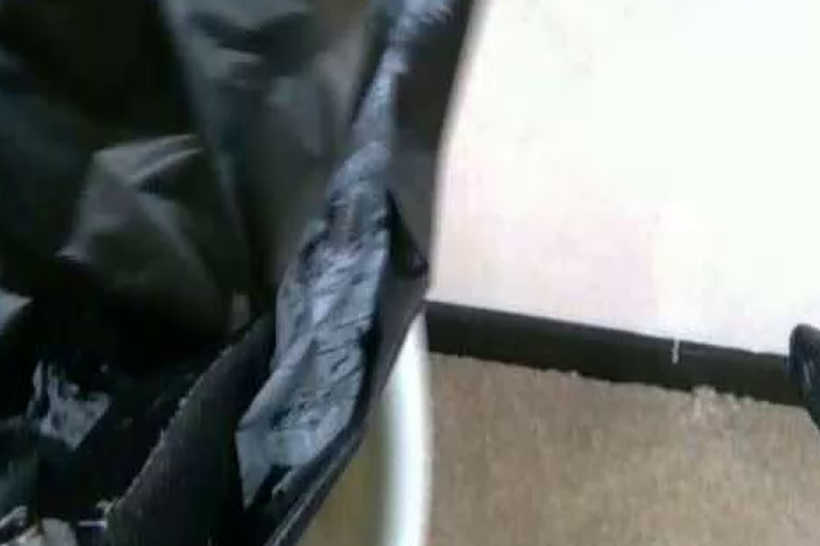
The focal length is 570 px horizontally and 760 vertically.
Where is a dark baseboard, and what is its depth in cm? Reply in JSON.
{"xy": [469, 333], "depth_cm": 55.1}
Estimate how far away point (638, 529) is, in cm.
50.9
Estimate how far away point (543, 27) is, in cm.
34.6
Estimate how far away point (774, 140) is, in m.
0.373
